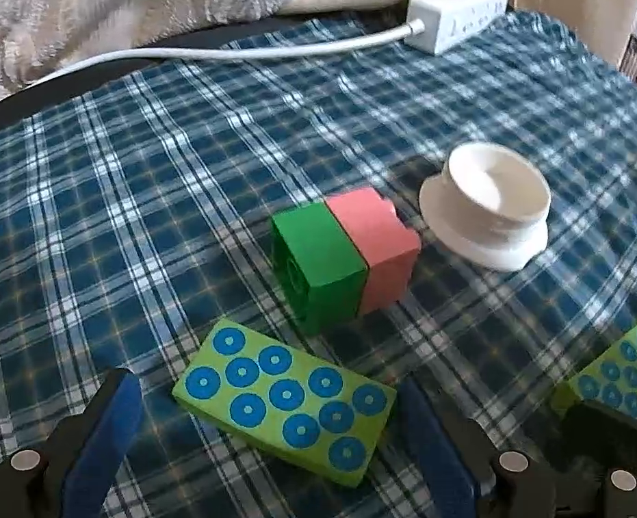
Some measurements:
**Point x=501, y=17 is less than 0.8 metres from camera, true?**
Yep.

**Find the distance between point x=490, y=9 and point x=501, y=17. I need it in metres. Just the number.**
0.032

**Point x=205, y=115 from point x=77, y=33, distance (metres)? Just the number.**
0.134

